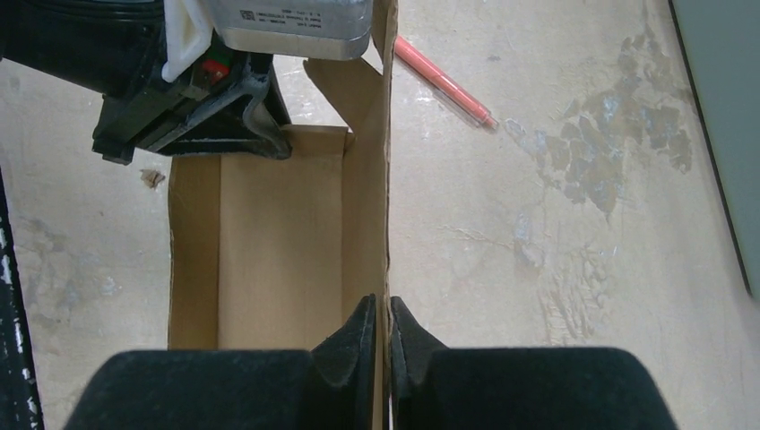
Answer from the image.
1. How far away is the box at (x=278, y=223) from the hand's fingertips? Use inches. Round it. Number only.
6
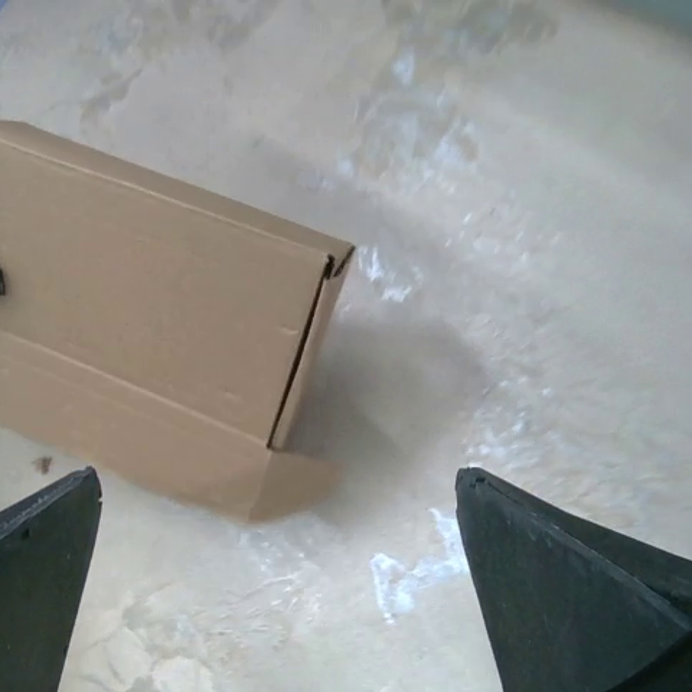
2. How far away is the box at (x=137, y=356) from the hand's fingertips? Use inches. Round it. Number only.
6
